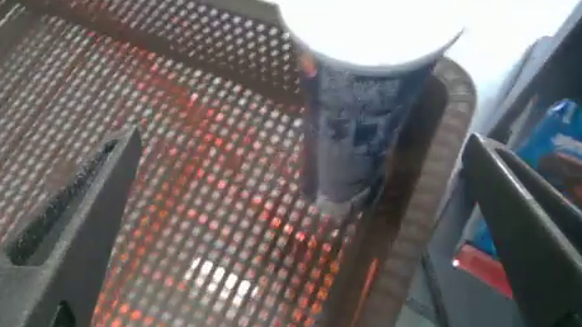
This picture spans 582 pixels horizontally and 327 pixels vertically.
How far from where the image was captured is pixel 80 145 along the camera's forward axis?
14.70 inches

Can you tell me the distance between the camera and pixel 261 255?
1.076 ft

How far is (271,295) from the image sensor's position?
315 mm

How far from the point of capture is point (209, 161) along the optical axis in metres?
0.36

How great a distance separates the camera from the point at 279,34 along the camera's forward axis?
12.79 inches

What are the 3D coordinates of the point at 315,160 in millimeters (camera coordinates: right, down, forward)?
(14, -2, 241)

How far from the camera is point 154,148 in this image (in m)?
0.37

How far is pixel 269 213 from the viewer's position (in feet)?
1.12

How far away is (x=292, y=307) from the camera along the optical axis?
1.019ft

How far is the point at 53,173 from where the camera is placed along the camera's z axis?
36.2 cm

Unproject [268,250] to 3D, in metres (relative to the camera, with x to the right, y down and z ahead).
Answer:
(-0.018, 0.069, 0.329)

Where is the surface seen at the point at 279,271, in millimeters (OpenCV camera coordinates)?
(-9, 85, 322)
